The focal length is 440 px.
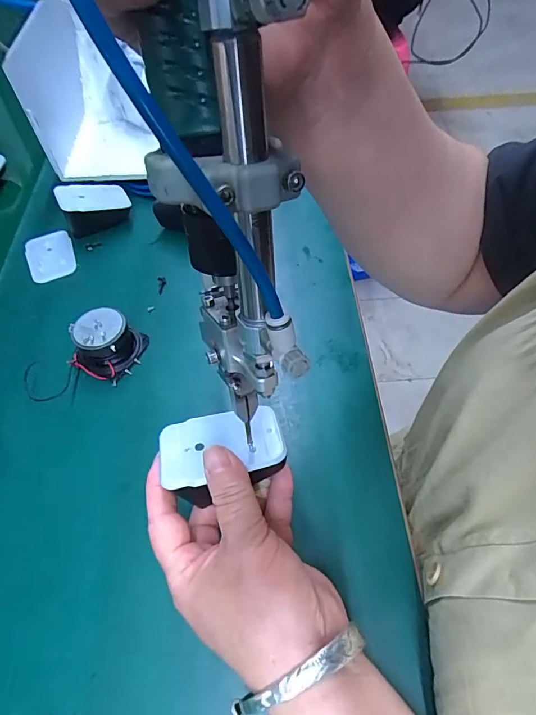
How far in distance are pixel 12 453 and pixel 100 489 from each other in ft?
0.253

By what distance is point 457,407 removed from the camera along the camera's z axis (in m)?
0.252

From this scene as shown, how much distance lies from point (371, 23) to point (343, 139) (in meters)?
0.039

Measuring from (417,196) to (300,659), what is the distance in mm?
217

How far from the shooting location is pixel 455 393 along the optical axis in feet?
0.853

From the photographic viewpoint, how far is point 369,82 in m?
0.169

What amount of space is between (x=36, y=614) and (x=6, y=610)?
0.020 m

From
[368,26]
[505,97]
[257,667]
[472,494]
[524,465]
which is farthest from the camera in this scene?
[505,97]

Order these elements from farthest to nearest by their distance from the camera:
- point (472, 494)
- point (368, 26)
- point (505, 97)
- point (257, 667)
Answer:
point (505, 97)
point (472, 494)
point (257, 667)
point (368, 26)

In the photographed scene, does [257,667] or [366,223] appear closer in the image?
[257,667]

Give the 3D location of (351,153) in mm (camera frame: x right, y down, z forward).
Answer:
(36, -89, 190)

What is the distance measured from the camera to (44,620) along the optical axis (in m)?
0.270

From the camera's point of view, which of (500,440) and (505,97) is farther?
(505,97)

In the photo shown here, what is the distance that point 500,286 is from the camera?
0.836 ft

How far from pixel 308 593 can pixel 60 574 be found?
0.603 feet

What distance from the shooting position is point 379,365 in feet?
4.014

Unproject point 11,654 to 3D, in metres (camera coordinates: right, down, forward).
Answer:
(-0.153, 0.177, 0.260)

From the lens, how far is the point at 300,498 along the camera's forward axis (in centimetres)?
29.9

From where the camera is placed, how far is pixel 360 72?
164 millimetres

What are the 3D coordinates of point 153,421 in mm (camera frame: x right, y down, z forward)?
(-91, 51, 347)

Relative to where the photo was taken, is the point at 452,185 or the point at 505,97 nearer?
the point at 452,185

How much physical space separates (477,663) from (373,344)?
42.50 inches

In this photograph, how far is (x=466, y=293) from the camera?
293 mm
